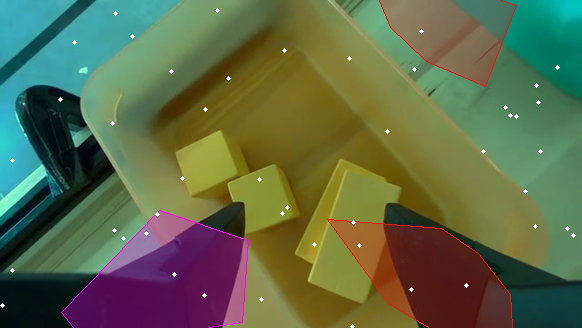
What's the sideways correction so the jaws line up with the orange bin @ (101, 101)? The left-right offset of the orange bin @ (101, 101) with respect to the end effector is 0.113 meters to the left.
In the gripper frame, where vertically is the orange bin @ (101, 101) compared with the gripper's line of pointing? In the tool frame, the up-or-down offset from the tool line to the orange bin @ (101, 101) is 0.035 meters up.
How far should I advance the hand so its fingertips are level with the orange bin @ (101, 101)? Counting only the direction the gripper points, the orange bin @ (101, 101) is ahead of the jaw tips by 0.062 meters.
